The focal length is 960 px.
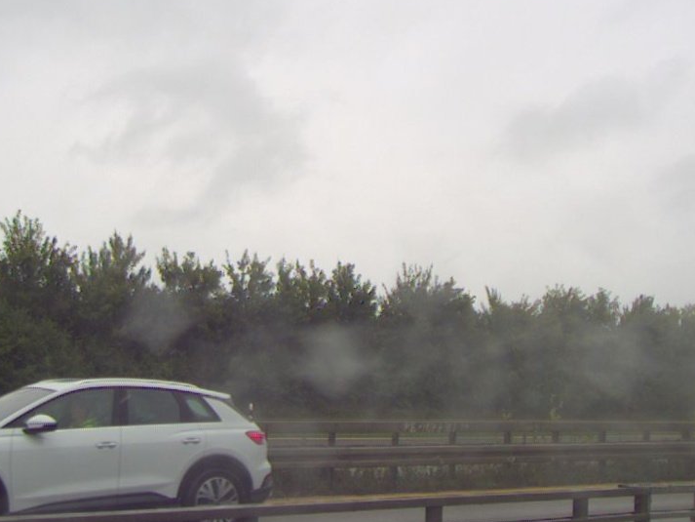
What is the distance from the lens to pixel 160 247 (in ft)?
144

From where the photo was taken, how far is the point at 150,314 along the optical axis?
141ft

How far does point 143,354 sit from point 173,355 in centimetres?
164

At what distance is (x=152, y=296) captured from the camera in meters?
43.0

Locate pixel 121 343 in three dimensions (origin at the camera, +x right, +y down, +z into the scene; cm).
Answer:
(-999, 343, 4137)

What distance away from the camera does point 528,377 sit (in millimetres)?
55088

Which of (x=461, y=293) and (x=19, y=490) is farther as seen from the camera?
(x=461, y=293)

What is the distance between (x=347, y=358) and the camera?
4778cm

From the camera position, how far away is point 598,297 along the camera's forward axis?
5986 centimetres

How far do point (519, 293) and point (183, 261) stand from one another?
71.9 feet

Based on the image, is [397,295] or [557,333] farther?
[557,333]

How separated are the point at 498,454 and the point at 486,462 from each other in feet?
2.66

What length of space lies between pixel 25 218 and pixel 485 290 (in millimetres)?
26913

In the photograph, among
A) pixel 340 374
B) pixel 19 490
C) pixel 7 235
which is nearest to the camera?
pixel 19 490

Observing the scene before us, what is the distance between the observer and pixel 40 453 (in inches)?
344

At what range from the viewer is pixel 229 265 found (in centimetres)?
4689

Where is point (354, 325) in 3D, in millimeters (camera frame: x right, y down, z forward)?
(283, 3151, 49719)

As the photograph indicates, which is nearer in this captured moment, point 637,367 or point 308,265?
point 308,265

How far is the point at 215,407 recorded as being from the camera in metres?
10.0

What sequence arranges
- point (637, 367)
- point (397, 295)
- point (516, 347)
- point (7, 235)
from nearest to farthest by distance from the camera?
point (7, 235), point (397, 295), point (516, 347), point (637, 367)

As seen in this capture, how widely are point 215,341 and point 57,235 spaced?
847cm

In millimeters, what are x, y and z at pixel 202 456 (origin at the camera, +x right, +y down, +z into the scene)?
(-1520, 1951, 9833)

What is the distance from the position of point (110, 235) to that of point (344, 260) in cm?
1248
